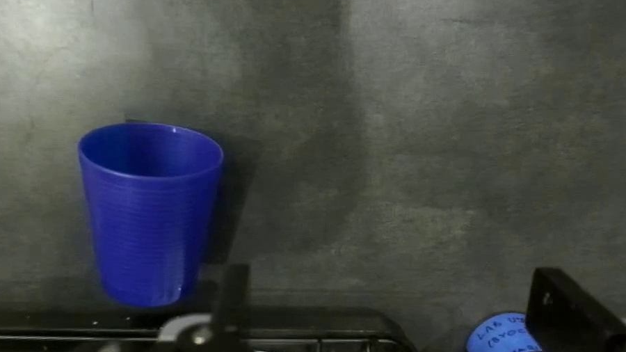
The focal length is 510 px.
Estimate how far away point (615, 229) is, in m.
0.377
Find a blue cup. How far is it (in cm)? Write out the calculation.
Position in the image: (149, 163)
Edges: (150, 123), (150, 305)
Apparent span = 305 - 123 = 182 px
True span ~ 11.3 cm
Depth = focal length * true span / apparent span = 510 * 11.3 / 182 = 31.7 cm
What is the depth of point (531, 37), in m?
0.320
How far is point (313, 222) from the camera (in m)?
0.363
